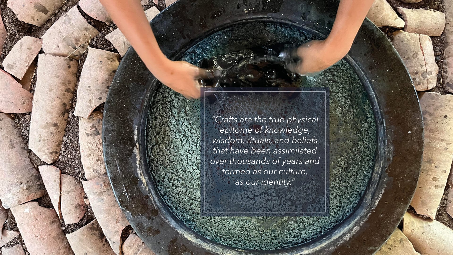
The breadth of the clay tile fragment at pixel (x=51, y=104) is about eight centimetres.
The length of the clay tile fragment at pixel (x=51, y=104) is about twenty-two centimetres.
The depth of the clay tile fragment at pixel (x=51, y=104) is seventy-four centimetres.
